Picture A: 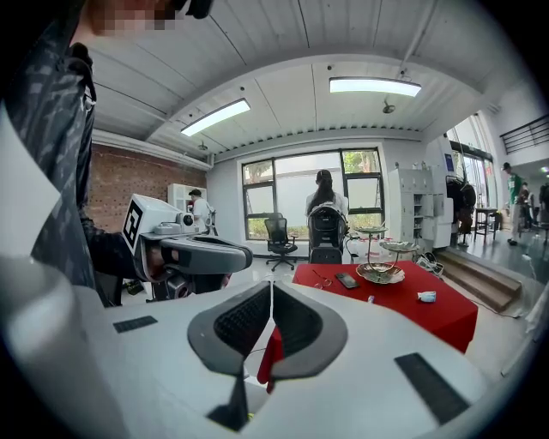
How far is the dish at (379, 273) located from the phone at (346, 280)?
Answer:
~0.19 meters
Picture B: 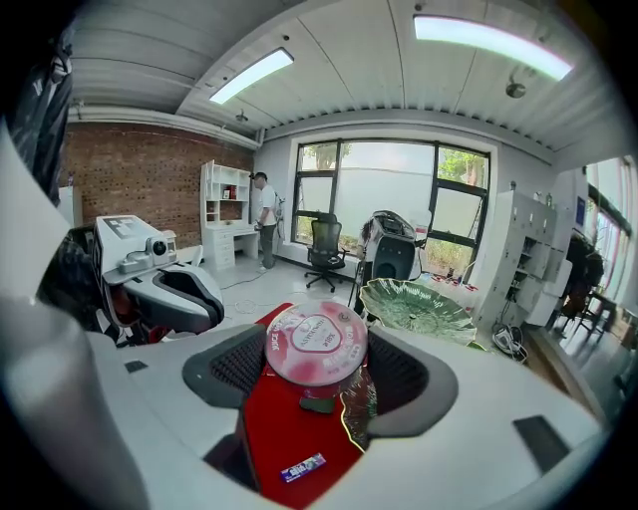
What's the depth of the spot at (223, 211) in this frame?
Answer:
~2.87 meters
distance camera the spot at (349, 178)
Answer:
~2.63 meters
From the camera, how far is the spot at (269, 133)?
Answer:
~2.75 meters
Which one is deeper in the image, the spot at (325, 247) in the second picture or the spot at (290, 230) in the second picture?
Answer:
the spot at (290, 230) in the second picture
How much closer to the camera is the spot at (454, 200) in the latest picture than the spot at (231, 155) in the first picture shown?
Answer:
1.38 meters
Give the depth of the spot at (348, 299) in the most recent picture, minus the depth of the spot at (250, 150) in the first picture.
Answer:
-0.93 meters
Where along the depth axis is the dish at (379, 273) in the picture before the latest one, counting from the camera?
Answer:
~0.54 meters
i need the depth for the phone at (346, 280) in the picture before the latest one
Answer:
~0.58 meters
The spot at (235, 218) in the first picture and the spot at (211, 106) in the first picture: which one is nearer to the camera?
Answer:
the spot at (211, 106) in the first picture
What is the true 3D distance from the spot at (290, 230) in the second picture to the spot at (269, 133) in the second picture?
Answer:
~2.27 meters
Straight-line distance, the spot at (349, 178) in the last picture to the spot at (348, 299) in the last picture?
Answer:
~2.14 meters
